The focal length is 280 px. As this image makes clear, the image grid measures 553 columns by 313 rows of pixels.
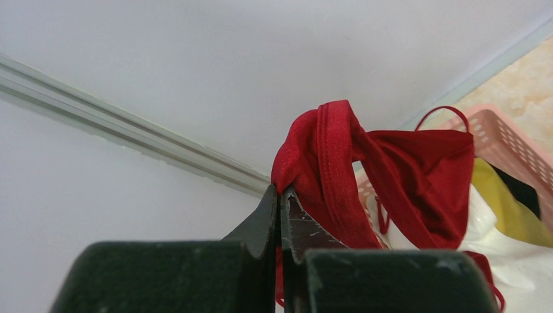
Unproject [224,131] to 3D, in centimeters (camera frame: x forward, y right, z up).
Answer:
(42.5, -8.6, 3.8)

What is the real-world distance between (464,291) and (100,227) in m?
0.330

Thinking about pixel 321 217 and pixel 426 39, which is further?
pixel 426 39

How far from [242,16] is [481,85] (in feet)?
1.174

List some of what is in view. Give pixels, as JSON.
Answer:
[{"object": "red bra", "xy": [398, 176]}]

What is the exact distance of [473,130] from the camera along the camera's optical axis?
1.118 ft

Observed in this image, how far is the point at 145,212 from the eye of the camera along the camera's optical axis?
1.083ft

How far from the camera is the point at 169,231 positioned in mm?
337

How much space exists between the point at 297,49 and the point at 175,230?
0.889ft

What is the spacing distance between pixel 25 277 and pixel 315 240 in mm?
264

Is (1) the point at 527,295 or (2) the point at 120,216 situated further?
(2) the point at 120,216

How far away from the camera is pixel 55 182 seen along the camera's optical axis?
0.279m

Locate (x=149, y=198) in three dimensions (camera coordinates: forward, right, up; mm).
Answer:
(346, -163, -52)

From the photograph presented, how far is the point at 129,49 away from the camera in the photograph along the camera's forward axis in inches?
12.25

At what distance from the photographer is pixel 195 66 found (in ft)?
1.121

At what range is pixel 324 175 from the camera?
0.136 metres

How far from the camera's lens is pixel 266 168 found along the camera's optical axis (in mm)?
505

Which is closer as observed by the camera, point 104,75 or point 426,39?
point 104,75
